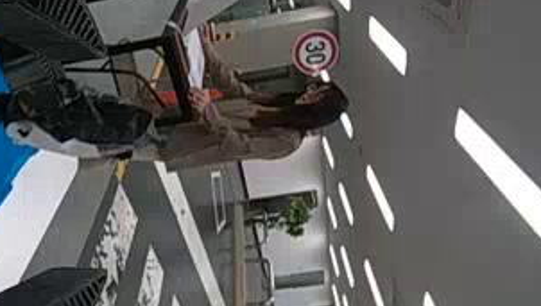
What's the z-distance of pixel (22, 172) from the camera? Reply in plain English. From where the picture was taken, pixel (22, 172) is about 0.71 m away.
From where this photo was taken, how far away is pixel (316, 104)? Reply in plain English. The distance between the lens and pixel (316, 104) is 2.01 m.
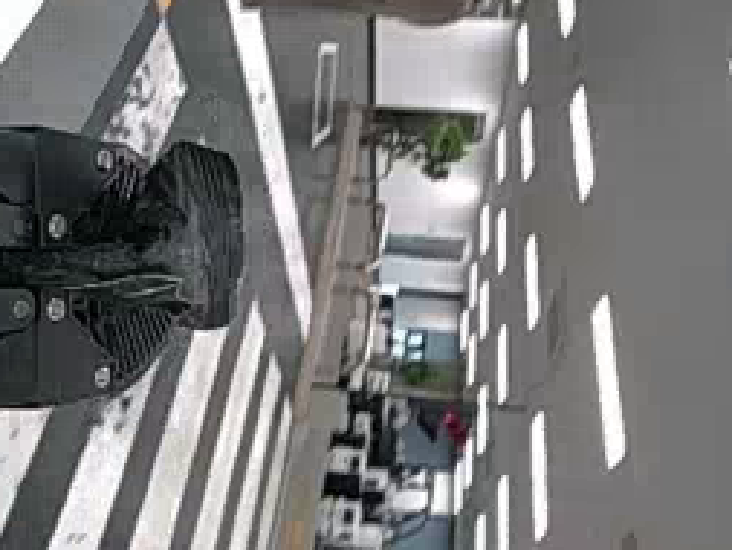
What's the z-distance of pixel (293, 261) from the camera? Reply in plain English. From where the picture was taken, pixel (293, 261) is about 6.19 m away.
From where this photo was taken, how far away is pixel (305, 525)? Reply in plain English. The distance between the lens and pixel (305, 525) is 7.22 m.
